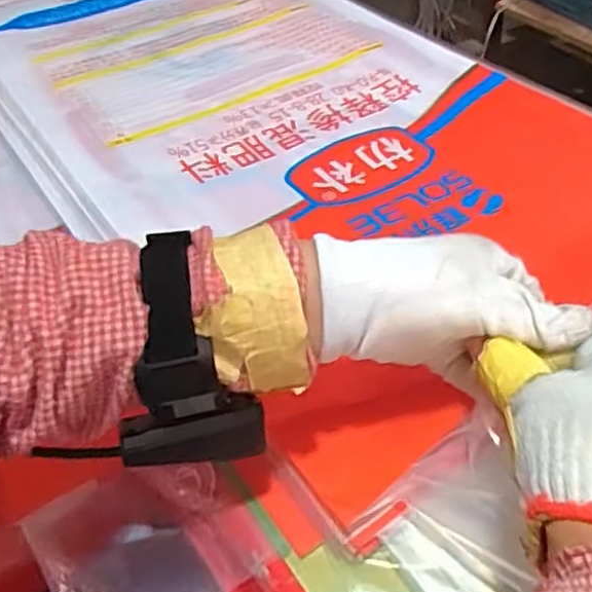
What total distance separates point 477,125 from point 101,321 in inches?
17.63

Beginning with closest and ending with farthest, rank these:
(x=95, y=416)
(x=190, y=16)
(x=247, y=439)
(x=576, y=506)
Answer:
(x=576, y=506) < (x=95, y=416) < (x=247, y=439) < (x=190, y=16)

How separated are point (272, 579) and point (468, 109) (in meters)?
0.47

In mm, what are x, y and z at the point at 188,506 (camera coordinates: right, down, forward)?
(-60, 118, 406)

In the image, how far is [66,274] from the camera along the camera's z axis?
0.28 m

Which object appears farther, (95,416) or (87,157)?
(87,157)

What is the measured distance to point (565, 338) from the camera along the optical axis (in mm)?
305

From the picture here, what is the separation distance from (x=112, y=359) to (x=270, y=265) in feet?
0.25

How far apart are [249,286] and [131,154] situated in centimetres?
37.8

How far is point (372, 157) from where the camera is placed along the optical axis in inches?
23.39

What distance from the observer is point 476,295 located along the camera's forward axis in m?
0.31

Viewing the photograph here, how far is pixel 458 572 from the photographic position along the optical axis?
0.35 meters

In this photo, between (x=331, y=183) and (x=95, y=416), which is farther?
(x=331, y=183)

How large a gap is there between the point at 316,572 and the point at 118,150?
42.3cm

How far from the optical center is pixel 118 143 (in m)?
0.64

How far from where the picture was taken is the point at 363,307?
30.7cm

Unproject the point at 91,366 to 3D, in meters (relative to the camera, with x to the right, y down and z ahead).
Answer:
(-0.082, 0.026, 0.282)

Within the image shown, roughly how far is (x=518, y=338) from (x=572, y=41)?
174.9cm

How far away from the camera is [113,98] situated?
699 mm

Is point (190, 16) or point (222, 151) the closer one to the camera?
point (222, 151)

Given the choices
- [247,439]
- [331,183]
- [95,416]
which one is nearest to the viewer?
[95,416]

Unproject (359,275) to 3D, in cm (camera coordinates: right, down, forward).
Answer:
(3.1, -1.1, 30.8)

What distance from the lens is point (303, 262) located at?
0.30 m
